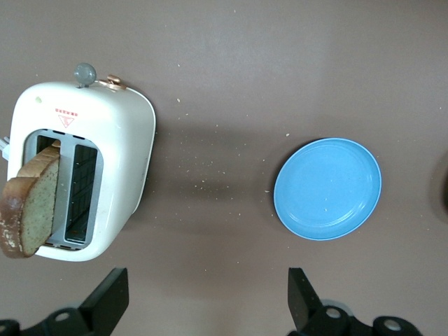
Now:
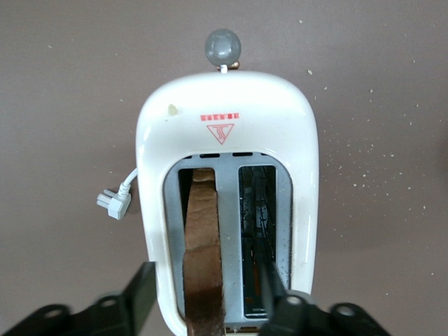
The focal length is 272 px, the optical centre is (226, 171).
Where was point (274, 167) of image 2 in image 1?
[96, 150]
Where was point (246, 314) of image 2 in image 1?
[66, 238]
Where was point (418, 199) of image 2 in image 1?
[236, 208]
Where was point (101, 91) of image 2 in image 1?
[22, 63]
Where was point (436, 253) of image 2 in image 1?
[242, 248]
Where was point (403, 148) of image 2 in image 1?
[232, 169]
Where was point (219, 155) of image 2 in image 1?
[64, 134]
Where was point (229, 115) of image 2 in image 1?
[72, 113]
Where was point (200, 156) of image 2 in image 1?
[53, 131]
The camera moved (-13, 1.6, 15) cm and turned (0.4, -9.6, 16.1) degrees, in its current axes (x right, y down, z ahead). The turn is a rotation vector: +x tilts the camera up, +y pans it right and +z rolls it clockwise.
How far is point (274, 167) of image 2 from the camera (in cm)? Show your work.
Match in image 1: (96, 150)
Lens distortion: small
With the camera's turn undone = (96, 150) rotated by (-0.4, 9.6, -16.1) degrees = (147, 182)
Parallax in x = 147 − 274 = -127 px
Pixels from centre = 147 − 226 = -79 px
Depth = (focal length × move right − pixels from centre × move ahead) ÷ parallax = (272 × (-13) − (-79) × 15) ÷ (-127) = (-3536 − (-1185)) ÷ (-127) = -2351 ÷ (-127) = 18.5 cm
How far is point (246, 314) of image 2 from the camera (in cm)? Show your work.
Match in image 1: (66, 238)
Lens distortion: small
With the camera's turn undone = (66, 238) rotated by (-0.4, 9.6, -16.1) degrees = (144, 268)
Parallax in x = 144 − 246 = -102 px
Pixels from centre = 144 − 226 = -82 px
Depth = (focal length × move right − pixels from centre × move ahead) ÷ parallax = (272 × (-13) − (-82) × 15) ÷ (-102) = (-3536 − (-1230)) ÷ (-102) = -2306 ÷ (-102) = 22.6 cm
